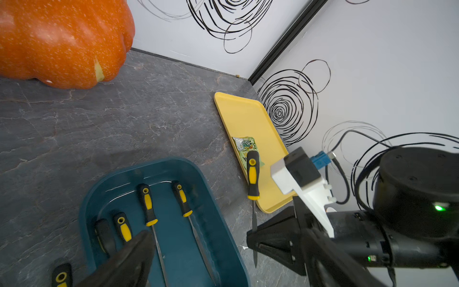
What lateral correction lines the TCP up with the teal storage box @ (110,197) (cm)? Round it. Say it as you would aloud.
left: seventeen centimetres

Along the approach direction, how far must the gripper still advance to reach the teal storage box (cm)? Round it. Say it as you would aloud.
twelve centimetres

